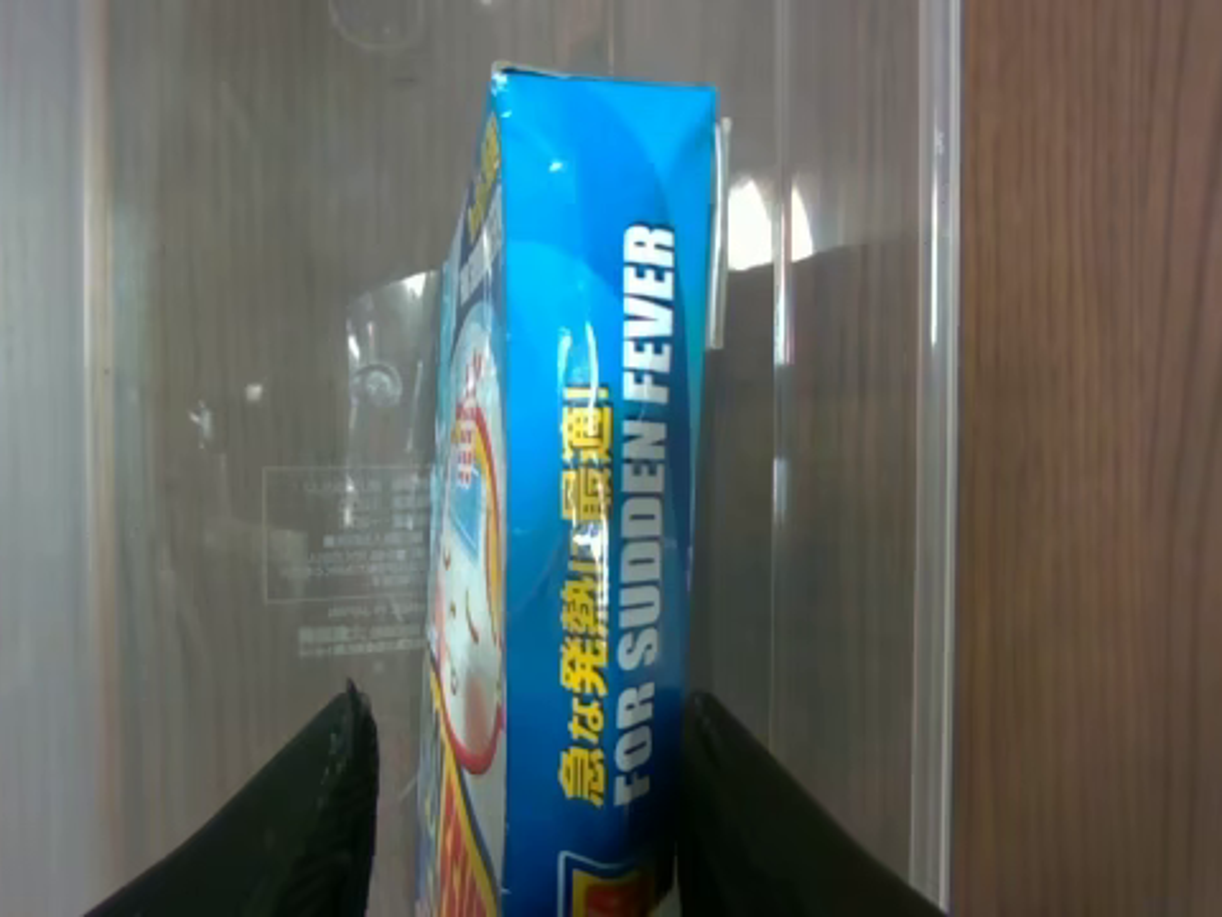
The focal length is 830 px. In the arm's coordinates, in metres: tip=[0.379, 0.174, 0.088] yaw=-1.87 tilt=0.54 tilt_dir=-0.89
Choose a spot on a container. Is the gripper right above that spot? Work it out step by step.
Container: pixel (100, 205)
Where the gripper would land: (523, 758)
Gap right in the image: about -0.060 m
Gap up in the image: about 0.086 m
Image right, in the arm's axes = (cos(yaw), sin(yaw)) = (cos(-1.87), sin(-1.87)) = (-0.295, -0.956)
Image up, in the arm's axes = (-sin(yaw), cos(yaw)) = (0.956, -0.295)
Move = gap right * image right + gap up * image up = -0.060 * (-0.295, -0.956) + 0.086 * (0.956, -0.295) = (0.100, 0.032) m
New position = tip + move = (0.379, 0.174) + (0.100, 0.032) = (0.479, 0.206) m
Distance to move = sqrt(0.100^2 + 0.032^2) = 0.105 m
Lined up (within 0.02 m)? 0.105 >= 0.02, so no
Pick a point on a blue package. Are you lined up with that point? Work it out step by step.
Blue package: pixel (579, 263)
Where the gripper would land: (523, 758)
Gap right in the image: about -0.001 m
Gap up in the image: about 0.052 m
Image right, in the arm's axes = (cos(yaw), sin(yaw)) = (cos(-1.87), sin(-1.87)) = (-0.295, -0.956)
Image up, in the arm's axes = (-sin(yaw), cos(yaw)) = (0.956, -0.295)
Move = gap right * image right + gap up * image up = -0.001 * (-0.295, -0.956) + 0.052 * (0.956, -0.295) = (0.050, -0.014) m
New position = tip + move = (0.379, 0.174) + (0.050, -0.014) = (0.429, 0.160) m
Distance to move = sqrt(0.050^2 + (-0.014)^2) = 0.052 m
Lined up (within 0.02 m)? 0.052 >= 0.02, so no
